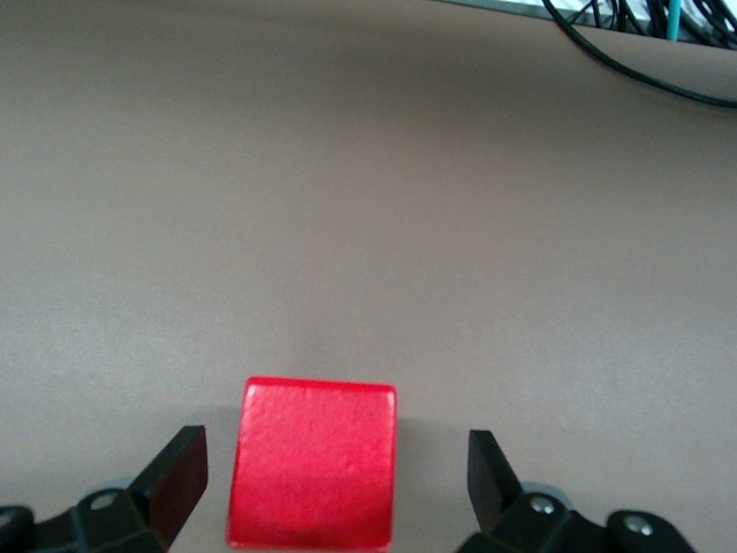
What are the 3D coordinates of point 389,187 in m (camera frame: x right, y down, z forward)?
(0.012, -0.057, 0.281)

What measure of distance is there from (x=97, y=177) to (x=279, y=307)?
136mm

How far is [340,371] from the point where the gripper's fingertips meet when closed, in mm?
80

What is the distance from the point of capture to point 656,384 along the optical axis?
0.847ft

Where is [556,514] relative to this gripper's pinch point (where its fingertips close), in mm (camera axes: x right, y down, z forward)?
(53, -6, -63)

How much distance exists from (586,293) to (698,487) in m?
0.119

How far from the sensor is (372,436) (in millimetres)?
144

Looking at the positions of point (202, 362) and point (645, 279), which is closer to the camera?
point (202, 362)

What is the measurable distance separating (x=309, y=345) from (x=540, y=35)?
0.288 meters

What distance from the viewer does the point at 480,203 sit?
28.4 centimetres

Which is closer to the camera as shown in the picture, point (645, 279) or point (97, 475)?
point (97, 475)

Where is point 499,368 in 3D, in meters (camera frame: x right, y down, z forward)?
(0.072, 0.051, 0.252)

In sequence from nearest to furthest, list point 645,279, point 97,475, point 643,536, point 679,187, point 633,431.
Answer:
point 643,536 < point 97,475 < point 633,431 < point 645,279 < point 679,187

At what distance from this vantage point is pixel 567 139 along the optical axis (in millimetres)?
307

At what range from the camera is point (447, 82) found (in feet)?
1.024

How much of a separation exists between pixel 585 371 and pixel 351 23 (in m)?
0.283

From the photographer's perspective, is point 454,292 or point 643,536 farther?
point 454,292

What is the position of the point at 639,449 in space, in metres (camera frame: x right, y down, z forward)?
(0.149, 0.095, 0.245)

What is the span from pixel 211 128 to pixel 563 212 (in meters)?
0.233

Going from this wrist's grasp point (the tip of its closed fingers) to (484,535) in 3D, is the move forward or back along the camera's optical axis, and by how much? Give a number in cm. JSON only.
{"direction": "back", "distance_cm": 7.6}

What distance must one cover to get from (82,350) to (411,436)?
0.180 metres

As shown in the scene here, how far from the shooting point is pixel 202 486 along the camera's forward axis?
0.145 m

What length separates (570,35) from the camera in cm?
33.4

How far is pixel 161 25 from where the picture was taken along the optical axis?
303 mm

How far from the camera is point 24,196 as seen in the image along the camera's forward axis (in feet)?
0.840

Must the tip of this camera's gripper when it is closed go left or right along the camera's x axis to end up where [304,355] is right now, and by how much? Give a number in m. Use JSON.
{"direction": "left", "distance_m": 0.026}

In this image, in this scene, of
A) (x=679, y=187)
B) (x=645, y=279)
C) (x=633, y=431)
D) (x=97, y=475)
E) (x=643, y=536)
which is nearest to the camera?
(x=643, y=536)
